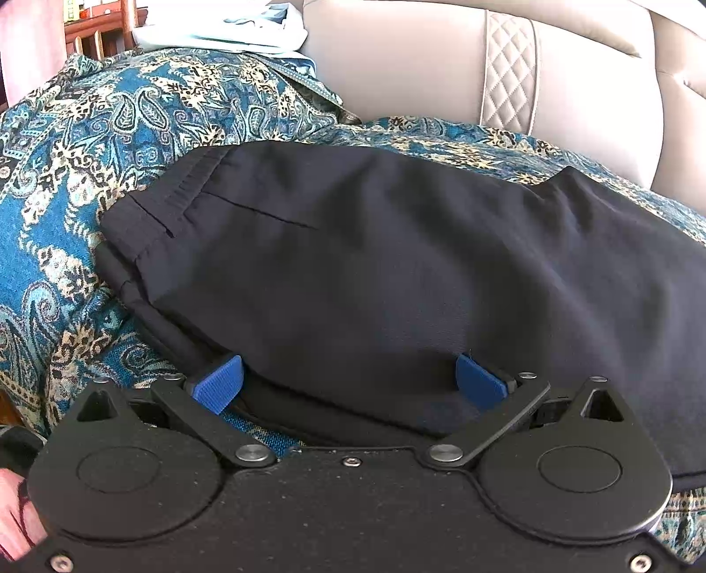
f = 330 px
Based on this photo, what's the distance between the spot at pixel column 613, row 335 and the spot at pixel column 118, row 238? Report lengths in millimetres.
Roughly 317 mm
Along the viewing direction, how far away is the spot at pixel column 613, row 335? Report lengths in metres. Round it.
Roughly 0.15 m
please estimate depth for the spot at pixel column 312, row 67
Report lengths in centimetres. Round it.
Roughly 48 cm
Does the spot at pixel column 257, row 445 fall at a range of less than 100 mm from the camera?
Yes
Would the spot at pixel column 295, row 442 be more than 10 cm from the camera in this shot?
Yes
